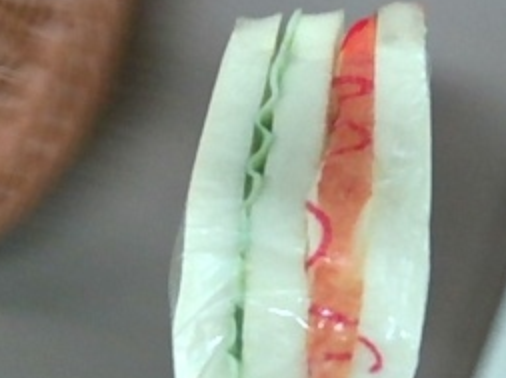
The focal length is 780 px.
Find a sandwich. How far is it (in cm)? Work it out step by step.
Location: (303, 353)
Endpoints: (173, 354), (417, 360)
Size in pixels = √((417 − 173)² + (360 − 354)²) = 244 px
Actual size ≈ 4.3 cm
Depth = focal length × actual size / size in pixels = 780 × 4.3 / 244 = 13.7 cm
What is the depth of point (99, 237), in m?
0.337
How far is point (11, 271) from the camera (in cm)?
34.7
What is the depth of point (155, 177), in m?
0.326
